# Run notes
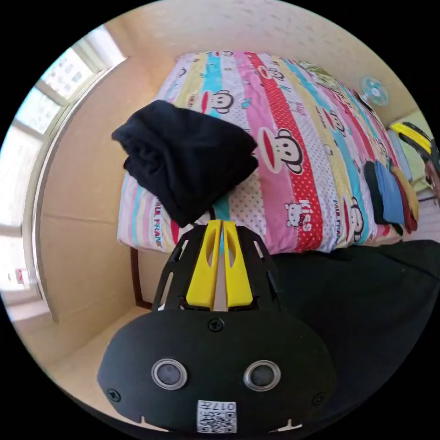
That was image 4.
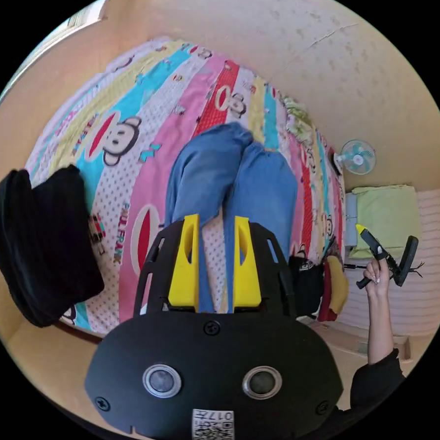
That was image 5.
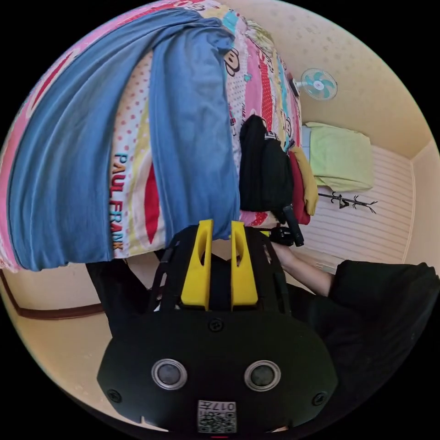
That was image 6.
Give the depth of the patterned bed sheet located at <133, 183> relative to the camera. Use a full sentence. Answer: From where the picture was taken, the patterned bed sheet located at <133, 183> is about 18.0 cm away.
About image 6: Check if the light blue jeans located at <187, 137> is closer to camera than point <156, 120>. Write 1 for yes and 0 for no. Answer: 0
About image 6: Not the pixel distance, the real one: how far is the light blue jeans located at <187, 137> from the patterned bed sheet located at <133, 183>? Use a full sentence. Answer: Going straight from the light blue jeans located at <187, 137> to the patterned bed sheet located at <133, 183> covers 14.2 cm.
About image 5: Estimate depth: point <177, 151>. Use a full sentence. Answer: Looking through the camera, point <177, 151> is about 41.4 cm away.
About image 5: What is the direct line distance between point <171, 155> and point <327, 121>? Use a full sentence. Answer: The estimated distance from point <327, 121> to point <171, 155> is 141.8 cm.
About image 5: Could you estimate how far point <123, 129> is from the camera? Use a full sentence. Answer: The range from the camera to point <123, 129> is 33.0 cm.
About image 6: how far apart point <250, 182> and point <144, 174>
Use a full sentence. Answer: The estimated distance from point <144, 174> to point <250, 182> is 29.6 cm.
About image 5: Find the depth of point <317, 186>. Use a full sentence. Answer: The depth of point <317, 186> is 79.9 cm.
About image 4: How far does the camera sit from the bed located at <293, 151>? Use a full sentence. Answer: The estimated depth of the bed located at <293, 151> from the camera is 39.9 cm.
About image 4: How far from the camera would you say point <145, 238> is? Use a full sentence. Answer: The camera sees point <145, 238> at a depth of 41.4 cm.
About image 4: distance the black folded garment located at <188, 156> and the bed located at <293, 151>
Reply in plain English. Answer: Straight-line distance, the black folded garment located at <188, 156> to the bed located at <293, 151>: 40.9 cm.
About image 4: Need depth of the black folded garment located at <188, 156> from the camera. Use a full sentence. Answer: The depth of the black folded garment located at <188, 156> is 20.7 cm.
